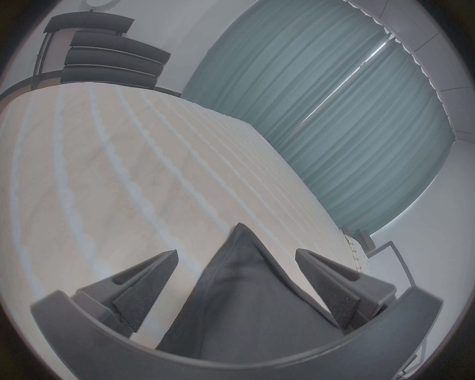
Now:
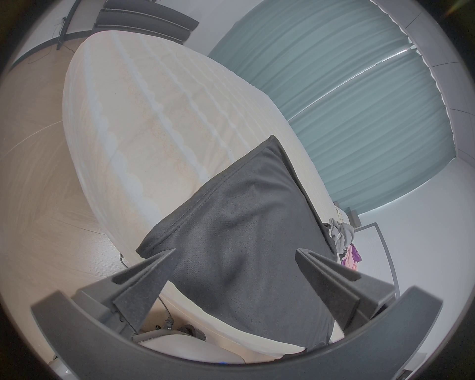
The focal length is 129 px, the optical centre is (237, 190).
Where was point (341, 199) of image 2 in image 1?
[349, 222]
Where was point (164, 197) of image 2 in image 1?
out of view
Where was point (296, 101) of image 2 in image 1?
[283, 123]
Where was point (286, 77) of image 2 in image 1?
[268, 99]
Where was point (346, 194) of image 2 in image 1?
[354, 216]
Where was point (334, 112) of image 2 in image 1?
[328, 129]
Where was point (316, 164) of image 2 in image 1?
[317, 190]
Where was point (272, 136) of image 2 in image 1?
[236, 230]
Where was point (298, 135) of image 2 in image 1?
[292, 162]
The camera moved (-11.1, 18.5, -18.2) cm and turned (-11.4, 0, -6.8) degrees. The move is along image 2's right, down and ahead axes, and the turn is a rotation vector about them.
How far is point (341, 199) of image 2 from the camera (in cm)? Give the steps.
Match in image 1: (349, 222)
Lens distortion: too large to triangulate
Depth by eye ≈ 154.3 cm
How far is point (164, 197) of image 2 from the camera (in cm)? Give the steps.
Match in image 1: out of view, so can't triangulate
Depth by eye ≈ 11.6 cm
